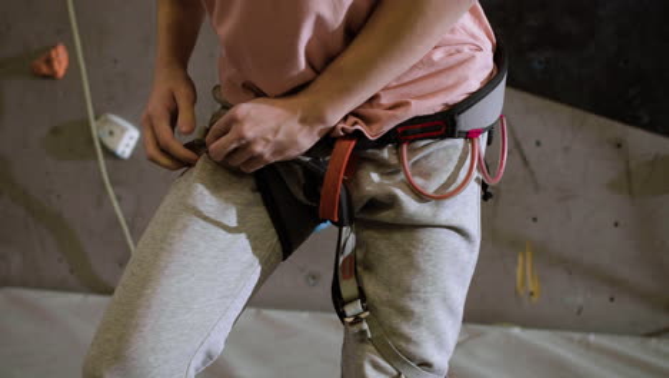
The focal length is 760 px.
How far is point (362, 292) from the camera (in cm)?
109.2
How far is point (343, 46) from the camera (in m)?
1.043
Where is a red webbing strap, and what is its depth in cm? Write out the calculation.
Location: (335, 178)
Edge pixels: (325, 218), (346, 136)
Size in pixels = √((346 − 325)² + (218 − 136)²) = 85 px
Real size ≈ 11.5 cm
Depth = focal length × real size / size in pixels = 760 × 11.5 / 85 = 102.8 cm
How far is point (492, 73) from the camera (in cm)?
111.1
